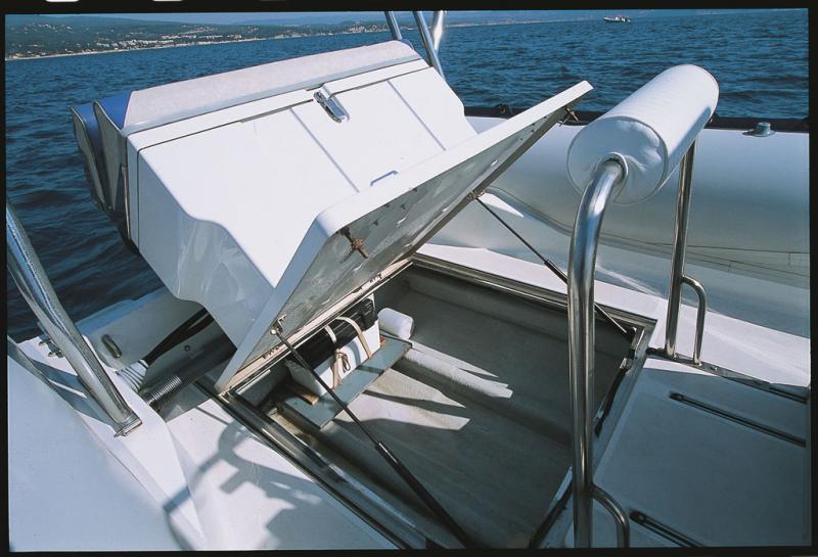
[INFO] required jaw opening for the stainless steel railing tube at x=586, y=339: 42 mm.
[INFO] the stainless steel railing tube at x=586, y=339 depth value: 1156 mm.
